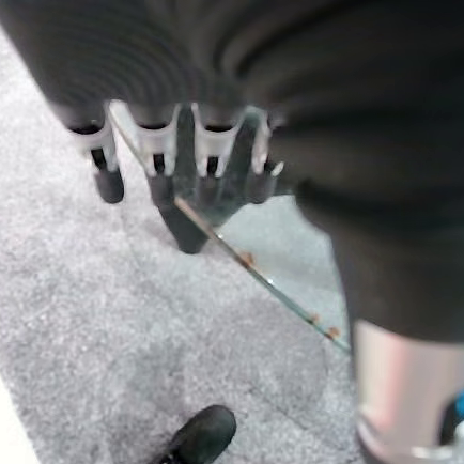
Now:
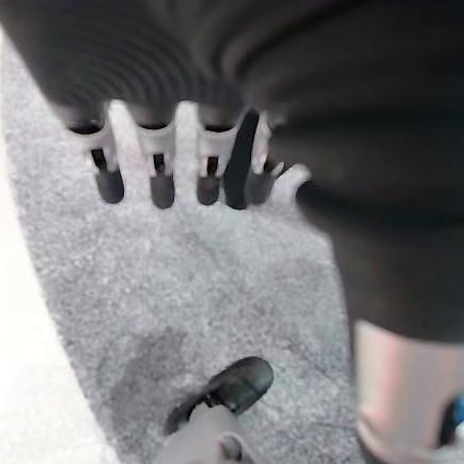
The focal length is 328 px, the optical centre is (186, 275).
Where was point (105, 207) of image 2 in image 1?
[58, 262]
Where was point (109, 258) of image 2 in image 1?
[64, 316]
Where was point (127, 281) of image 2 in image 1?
[84, 339]
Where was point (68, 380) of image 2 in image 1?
[25, 452]
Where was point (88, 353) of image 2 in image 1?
[45, 421]
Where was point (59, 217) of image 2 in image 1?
[10, 278]
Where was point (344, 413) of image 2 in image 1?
[309, 454]
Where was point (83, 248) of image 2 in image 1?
[37, 308]
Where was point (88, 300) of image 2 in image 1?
[43, 364]
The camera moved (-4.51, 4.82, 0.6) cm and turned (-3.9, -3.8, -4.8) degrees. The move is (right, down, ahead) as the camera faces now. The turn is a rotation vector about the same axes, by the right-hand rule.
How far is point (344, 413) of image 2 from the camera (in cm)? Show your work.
In image 1: (309, 454)
Lens distortion: small
Corrected for the turn = (309, 454) rotated by (3.9, 3.8, 4.8) degrees = (315, 440)
Shift in x = 315 - 344 = -29 px
Pixels from centre = 315 - 186 = 129 px
Depth = (focal length × move right - pixels from centre × move ahead) / shift = (328 × (-4.51) - 129 × 0.6) / (-29) = (-1479.28 - 77.4) / (-29) = -1556.68 / (-29) = 53.7 cm
